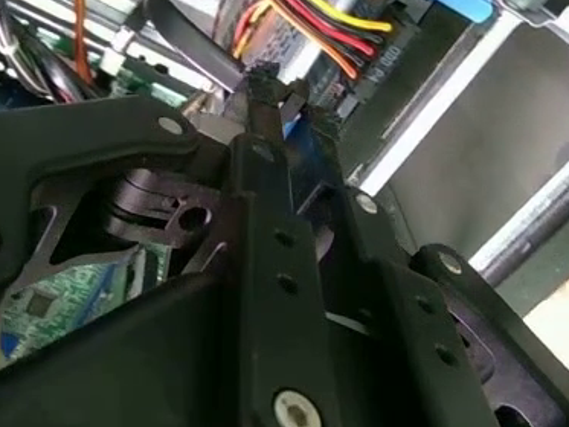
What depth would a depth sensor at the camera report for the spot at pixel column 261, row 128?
The depth is 129 mm.
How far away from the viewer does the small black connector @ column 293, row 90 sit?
156 mm.
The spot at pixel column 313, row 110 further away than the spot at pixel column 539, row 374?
Yep.
